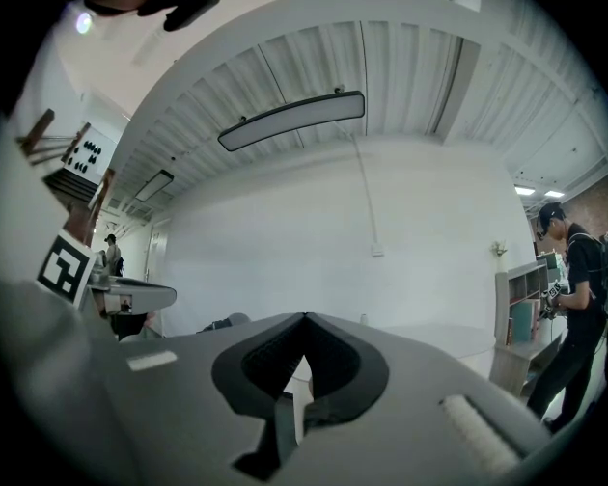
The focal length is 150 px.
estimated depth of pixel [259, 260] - 1209 mm
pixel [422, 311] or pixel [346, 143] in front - Pixel [422, 311]
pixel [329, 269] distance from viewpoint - 1028 mm
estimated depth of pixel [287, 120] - 748 mm
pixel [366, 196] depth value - 1063 mm
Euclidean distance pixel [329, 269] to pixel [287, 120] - 1045 mm
